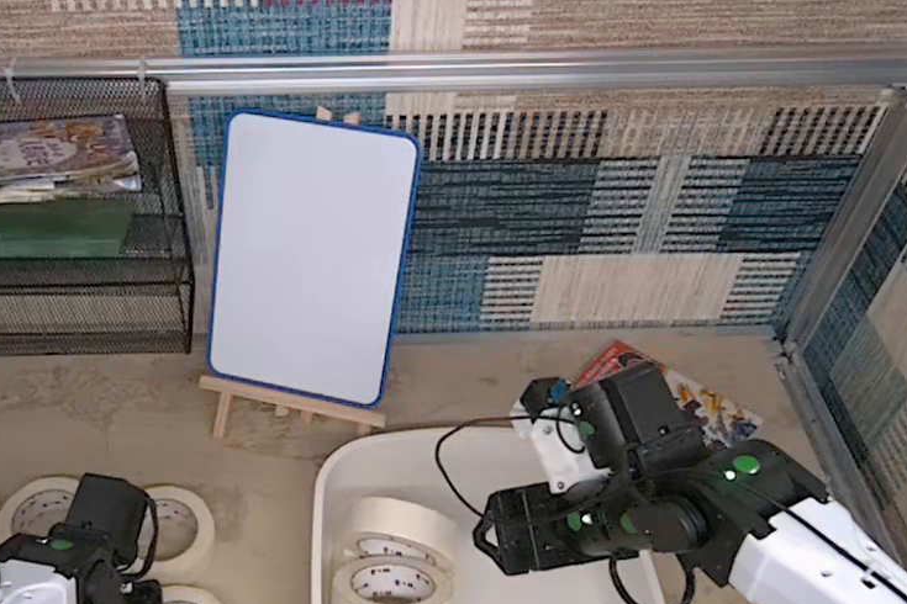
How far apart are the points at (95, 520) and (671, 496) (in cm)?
42.7
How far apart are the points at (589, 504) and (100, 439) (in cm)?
65.8
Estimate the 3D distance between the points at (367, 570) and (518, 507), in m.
0.249
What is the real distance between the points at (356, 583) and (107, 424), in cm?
41.0
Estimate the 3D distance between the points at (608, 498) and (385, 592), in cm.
32.8
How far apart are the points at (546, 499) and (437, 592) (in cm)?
20.5
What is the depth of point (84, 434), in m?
1.157
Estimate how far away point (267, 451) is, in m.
1.124
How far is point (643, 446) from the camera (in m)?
0.611
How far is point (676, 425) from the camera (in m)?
0.619
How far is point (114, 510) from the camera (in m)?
0.743
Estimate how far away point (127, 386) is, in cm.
119.6
